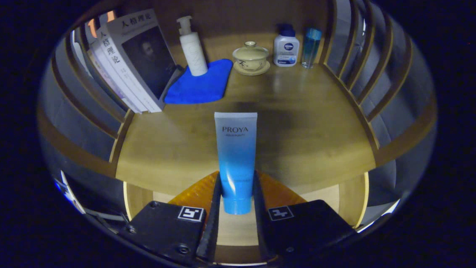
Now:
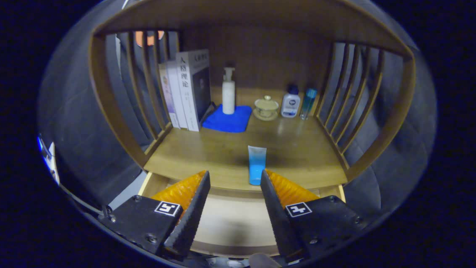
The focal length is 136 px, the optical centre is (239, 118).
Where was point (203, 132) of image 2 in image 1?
[167, 111]
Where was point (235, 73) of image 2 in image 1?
[194, 22]
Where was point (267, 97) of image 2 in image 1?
[250, 43]
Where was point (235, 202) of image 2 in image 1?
hidden
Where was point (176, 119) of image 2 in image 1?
[131, 104]
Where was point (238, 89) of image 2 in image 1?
[206, 40]
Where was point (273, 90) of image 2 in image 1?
[258, 34]
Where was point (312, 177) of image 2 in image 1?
[334, 164]
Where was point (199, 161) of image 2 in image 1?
[166, 161]
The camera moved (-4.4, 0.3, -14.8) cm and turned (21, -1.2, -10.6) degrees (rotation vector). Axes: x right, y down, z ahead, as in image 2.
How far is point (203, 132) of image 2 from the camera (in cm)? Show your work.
In image 1: (167, 111)
Lens distortion: too large to triangulate
Depth by eye ~ 41.8 cm
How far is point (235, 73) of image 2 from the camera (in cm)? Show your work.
In image 1: (194, 22)
Lens distortion: too large to triangulate
Depth by eye ~ 43.4 cm
